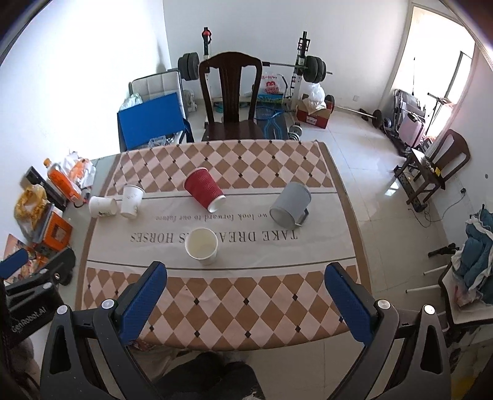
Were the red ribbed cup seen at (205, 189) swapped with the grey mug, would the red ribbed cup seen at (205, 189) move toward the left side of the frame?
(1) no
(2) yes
1
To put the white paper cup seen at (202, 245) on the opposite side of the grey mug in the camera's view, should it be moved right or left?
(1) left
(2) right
2
